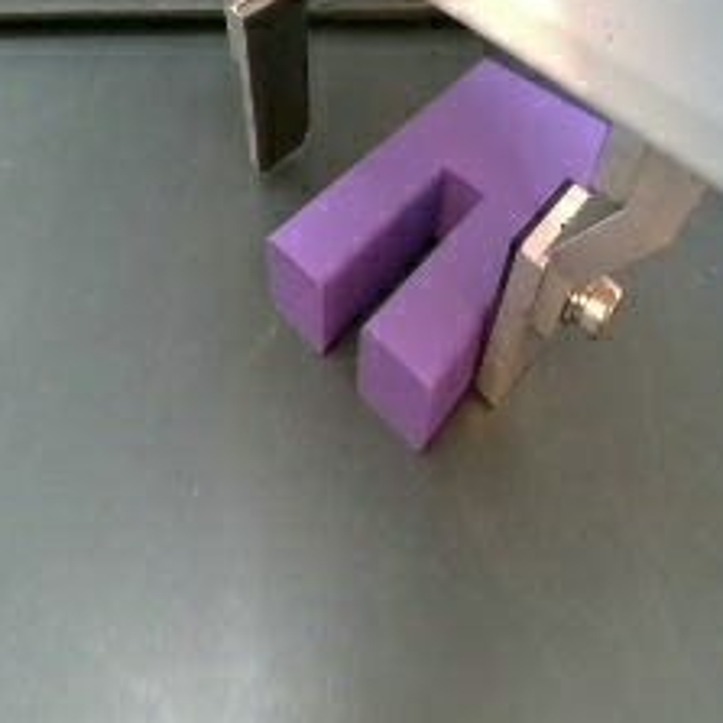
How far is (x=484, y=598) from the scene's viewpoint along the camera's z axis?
0.107m

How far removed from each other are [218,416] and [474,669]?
7.2cm

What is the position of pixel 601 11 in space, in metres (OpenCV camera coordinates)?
(0.030, -0.033, 0.063)

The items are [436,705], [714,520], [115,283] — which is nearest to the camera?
[436,705]

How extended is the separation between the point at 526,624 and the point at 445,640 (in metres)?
0.017

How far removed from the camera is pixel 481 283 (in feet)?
0.413

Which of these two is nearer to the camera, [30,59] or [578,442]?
[578,442]

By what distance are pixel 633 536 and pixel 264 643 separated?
0.082m

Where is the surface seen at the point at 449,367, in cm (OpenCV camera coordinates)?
(2.0, 0.1, 11.6)

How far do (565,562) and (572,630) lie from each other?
0.011 meters

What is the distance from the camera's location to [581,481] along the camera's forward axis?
12.1 cm

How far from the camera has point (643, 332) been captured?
0.144 m

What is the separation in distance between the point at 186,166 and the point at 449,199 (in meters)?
0.091

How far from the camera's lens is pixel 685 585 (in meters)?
0.111

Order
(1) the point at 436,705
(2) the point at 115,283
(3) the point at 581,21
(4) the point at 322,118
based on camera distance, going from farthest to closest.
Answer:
(4) the point at 322,118, (2) the point at 115,283, (1) the point at 436,705, (3) the point at 581,21

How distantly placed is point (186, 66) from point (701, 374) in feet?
0.659

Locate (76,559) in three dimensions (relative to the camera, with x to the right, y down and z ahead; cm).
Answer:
(-6.1, 3.2, 10.7)

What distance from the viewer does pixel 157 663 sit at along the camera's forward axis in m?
0.098

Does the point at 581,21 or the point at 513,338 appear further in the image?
the point at 513,338

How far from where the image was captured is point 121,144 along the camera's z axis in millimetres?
178

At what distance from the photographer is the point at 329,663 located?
10.0 cm

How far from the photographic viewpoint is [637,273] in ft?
0.511

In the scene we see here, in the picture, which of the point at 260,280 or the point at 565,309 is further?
the point at 260,280
